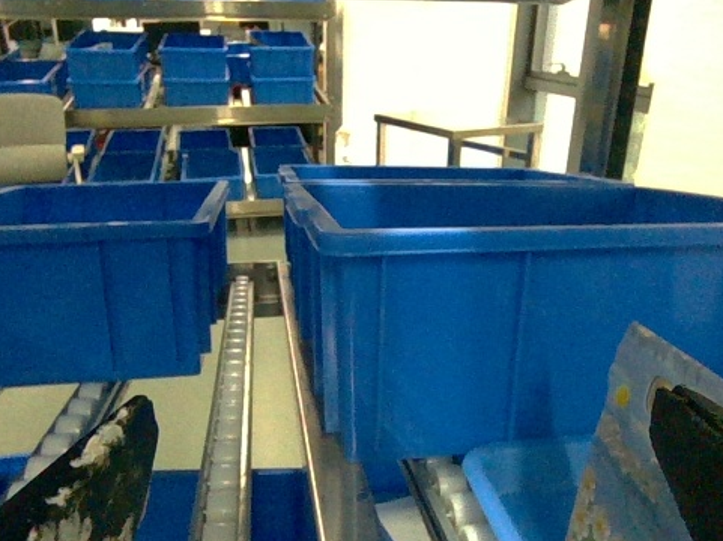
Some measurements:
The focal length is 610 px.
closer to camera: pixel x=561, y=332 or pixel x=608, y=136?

pixel x=561, y=332

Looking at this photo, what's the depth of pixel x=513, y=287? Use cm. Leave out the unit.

41.0

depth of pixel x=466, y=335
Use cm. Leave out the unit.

41.6

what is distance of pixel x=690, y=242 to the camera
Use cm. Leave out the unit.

42.0

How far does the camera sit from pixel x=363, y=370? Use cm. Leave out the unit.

40.8

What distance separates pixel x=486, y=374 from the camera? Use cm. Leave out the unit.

42.7

